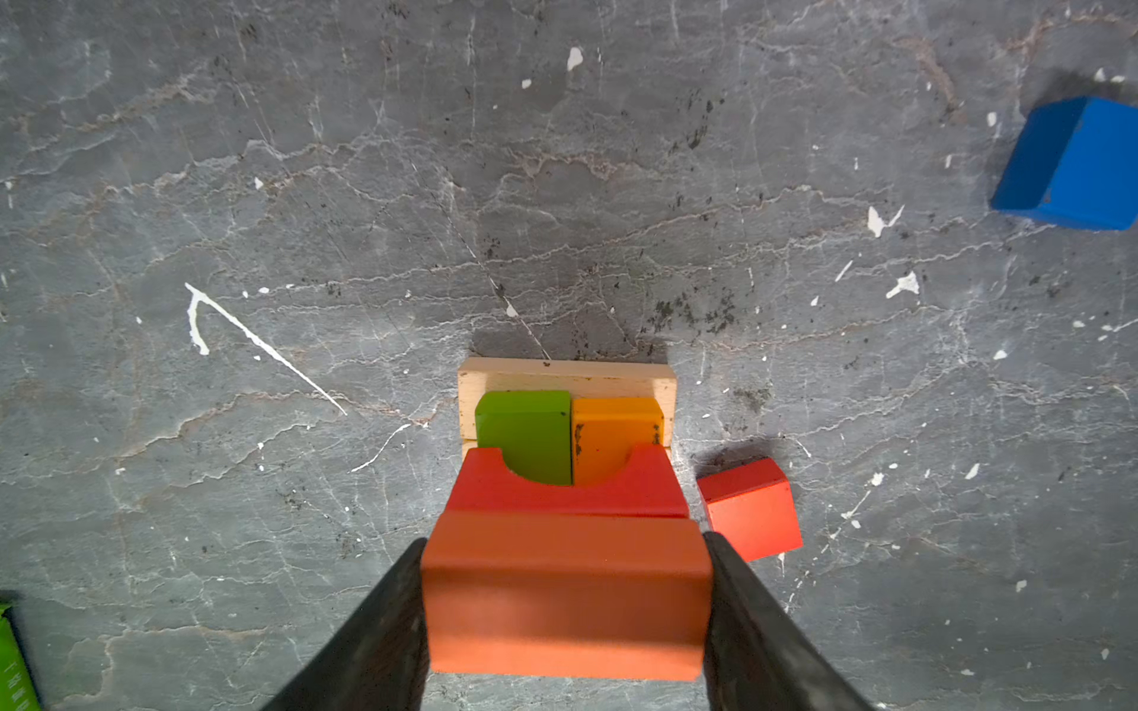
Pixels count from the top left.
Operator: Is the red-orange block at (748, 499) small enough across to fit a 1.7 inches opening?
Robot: Yes.
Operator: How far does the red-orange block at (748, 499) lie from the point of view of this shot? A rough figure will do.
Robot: About 14 centimeters.
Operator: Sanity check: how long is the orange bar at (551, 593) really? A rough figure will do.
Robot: About 6 centimeters.
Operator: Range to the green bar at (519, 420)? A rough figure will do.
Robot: About 12 centimeters.
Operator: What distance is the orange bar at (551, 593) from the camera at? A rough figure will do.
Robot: About 8 centimeters.
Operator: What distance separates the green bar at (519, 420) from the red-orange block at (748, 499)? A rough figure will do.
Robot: About 9 centimeters.
